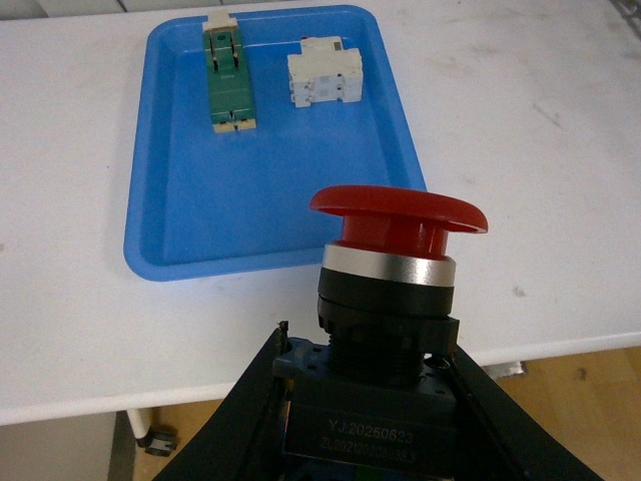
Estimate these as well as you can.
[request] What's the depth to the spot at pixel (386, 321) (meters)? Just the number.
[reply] 0.075
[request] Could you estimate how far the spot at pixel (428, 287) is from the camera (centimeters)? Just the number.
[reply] 7.8
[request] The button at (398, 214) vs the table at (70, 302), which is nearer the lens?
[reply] button
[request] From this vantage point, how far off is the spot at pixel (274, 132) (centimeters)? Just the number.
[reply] 41.9
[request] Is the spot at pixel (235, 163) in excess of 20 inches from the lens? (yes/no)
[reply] no
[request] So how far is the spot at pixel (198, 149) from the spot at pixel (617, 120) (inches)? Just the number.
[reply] 17.8
